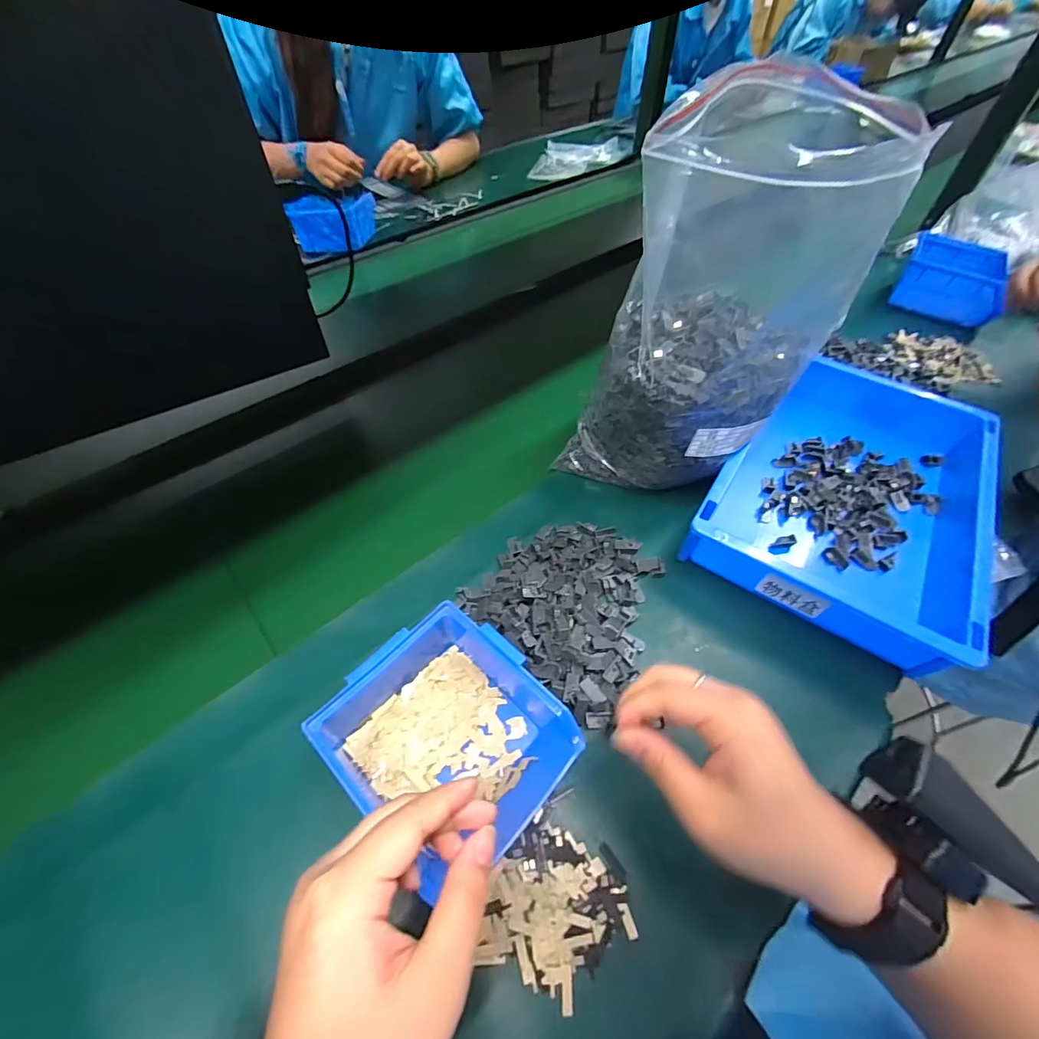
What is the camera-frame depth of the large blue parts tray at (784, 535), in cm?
44.4
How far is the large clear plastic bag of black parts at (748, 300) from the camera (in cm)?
37.7
